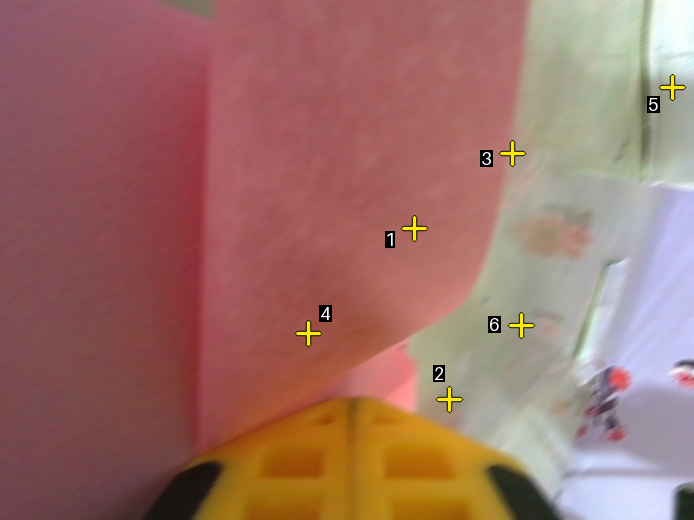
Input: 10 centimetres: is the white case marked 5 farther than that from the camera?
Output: yes
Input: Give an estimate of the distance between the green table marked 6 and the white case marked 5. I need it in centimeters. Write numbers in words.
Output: seventeen centimetres
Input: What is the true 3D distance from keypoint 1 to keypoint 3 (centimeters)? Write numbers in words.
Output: seven centimetres
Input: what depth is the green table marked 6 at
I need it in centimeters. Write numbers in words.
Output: nineteen centimetres
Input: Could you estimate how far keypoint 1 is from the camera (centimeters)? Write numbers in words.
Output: eight centimetres
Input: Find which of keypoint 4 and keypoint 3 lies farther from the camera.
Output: keypoint 3
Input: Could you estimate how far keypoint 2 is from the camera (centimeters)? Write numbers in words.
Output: fifteen centimetres
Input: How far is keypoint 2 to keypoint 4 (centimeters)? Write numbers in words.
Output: nine centimetres
